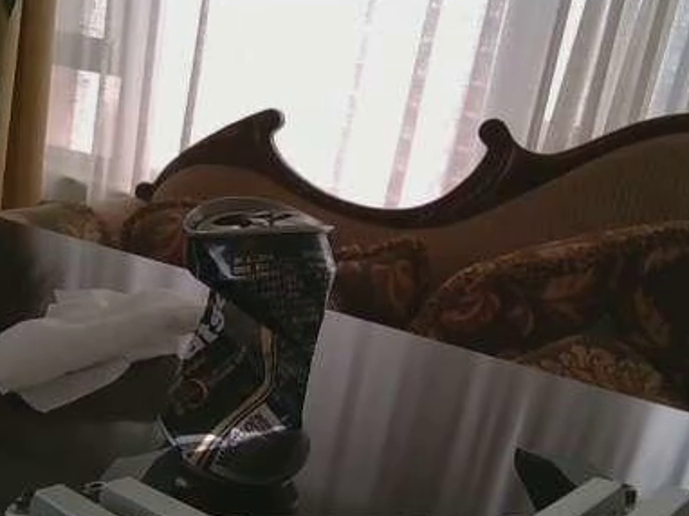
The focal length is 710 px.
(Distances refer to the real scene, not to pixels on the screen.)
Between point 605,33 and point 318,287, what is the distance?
6.935ft

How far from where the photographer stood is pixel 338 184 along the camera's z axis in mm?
2361

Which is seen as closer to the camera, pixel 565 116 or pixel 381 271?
pixel 381 271

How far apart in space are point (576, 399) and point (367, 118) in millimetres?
1969

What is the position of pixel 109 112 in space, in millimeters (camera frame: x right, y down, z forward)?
(-874, -539, 2613)

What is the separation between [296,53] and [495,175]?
3.201 feet

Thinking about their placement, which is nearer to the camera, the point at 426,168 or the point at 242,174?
the point at 242,174

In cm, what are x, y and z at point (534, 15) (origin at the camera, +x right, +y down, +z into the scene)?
(56.1, -71.7, 214.7)

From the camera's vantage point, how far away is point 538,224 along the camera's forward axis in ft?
5.207

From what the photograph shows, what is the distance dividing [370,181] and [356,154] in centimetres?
10.0

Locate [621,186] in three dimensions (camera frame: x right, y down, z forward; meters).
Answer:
(0.590, -0.151, 1.537)

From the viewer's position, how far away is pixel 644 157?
1538 millimetres

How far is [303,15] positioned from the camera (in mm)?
2326

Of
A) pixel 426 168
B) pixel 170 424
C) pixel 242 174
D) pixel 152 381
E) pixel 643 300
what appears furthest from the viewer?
pixel 426 168

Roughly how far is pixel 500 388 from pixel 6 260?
13.06 inches

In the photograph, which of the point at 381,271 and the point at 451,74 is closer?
the point at 381,271

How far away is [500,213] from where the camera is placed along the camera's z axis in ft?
5.407

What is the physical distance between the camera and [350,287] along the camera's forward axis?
151.8 centimetres

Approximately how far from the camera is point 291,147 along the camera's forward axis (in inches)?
93.38

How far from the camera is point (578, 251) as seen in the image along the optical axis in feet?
4.604

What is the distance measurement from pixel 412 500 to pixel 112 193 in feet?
8.365

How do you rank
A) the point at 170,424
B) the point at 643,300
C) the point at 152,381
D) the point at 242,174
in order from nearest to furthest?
1. the point at 170,424
2. the point at 152,381
3. the point at 643,300
4. the point at 242,174

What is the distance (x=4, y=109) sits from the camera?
8.188 feet
